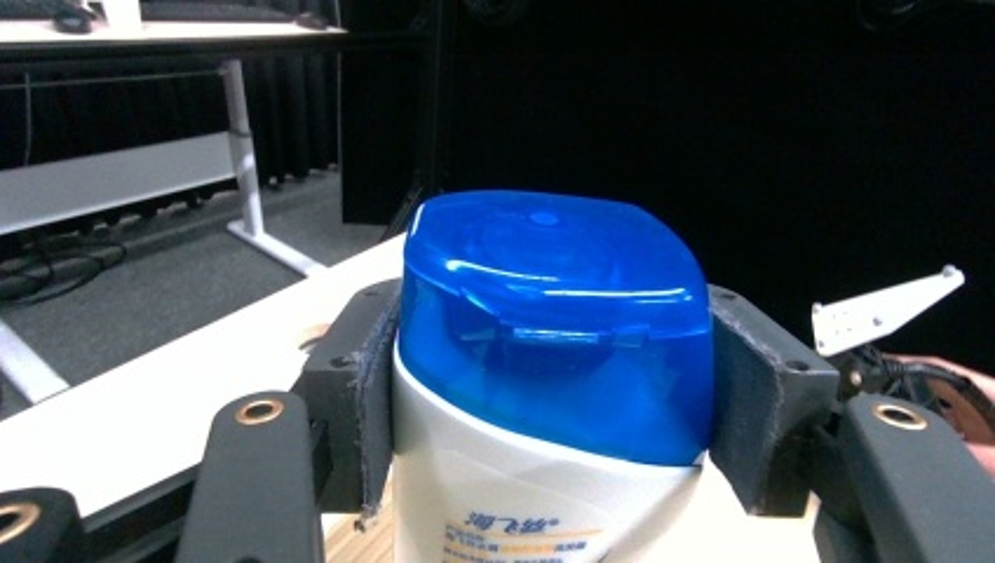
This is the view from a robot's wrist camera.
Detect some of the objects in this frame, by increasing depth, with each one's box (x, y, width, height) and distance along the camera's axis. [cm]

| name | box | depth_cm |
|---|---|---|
| white desk | [0, 239, 817, 324] | 35.0 |
| white desk | [0, 21, 345, 382] | 131.1 |

